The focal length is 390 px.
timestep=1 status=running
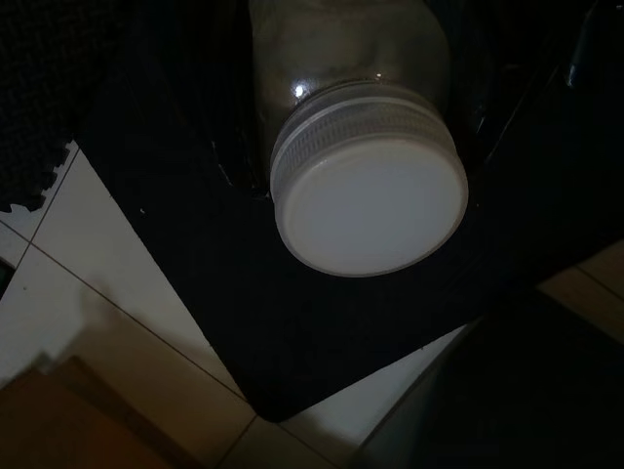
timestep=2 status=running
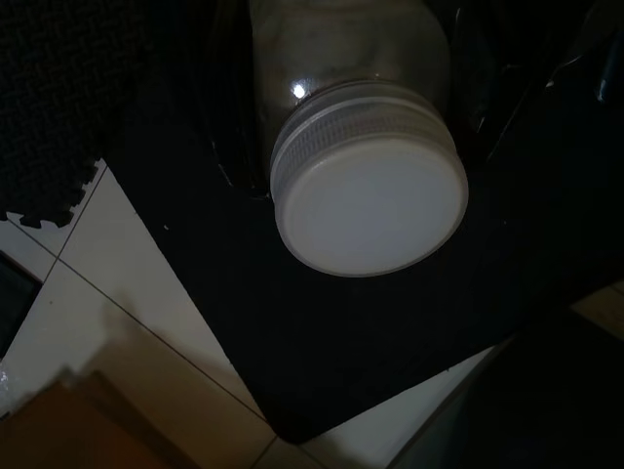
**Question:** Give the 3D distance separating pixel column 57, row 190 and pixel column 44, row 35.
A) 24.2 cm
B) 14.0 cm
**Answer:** A

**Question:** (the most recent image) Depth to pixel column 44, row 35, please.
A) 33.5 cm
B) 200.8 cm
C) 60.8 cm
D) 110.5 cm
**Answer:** C

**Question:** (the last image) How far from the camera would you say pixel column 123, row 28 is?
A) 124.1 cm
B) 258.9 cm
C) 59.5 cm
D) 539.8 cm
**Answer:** C

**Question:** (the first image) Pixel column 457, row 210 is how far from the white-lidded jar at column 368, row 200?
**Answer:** 1.8 cm

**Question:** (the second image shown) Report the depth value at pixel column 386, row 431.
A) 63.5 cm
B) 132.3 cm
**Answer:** A

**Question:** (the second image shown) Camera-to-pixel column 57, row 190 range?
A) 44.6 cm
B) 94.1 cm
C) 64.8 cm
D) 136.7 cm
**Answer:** C

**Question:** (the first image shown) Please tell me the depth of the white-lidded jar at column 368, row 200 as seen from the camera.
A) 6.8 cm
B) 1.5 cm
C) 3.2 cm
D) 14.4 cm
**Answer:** A

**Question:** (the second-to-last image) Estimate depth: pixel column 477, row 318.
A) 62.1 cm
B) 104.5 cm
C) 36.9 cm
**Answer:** A

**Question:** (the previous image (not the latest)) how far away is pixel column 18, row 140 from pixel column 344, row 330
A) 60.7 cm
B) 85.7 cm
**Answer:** A

